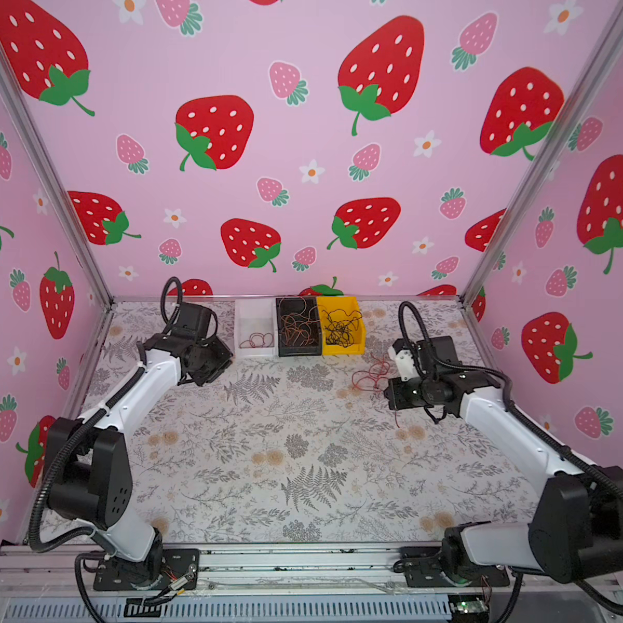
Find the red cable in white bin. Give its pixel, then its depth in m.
(254, 339), 1.111 m
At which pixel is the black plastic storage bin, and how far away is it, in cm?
(297, 320), 113.7 cm
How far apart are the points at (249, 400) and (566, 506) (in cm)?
69.5
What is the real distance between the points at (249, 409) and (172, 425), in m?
0.20
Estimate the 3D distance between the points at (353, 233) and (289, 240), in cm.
18.5
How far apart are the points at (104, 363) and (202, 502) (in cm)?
49.5
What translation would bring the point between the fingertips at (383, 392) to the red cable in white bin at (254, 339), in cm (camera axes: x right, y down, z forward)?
-31.0, -12.0, 22.5
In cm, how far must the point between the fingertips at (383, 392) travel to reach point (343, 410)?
13.8
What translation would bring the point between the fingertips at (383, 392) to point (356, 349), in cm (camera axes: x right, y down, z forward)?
-2.1, -9.3, 17.8
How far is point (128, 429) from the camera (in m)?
0.50
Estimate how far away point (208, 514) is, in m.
0.82
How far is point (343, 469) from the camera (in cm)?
88.7
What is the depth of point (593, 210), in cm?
79.9
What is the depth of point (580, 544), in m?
0.42
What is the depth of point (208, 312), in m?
0.73
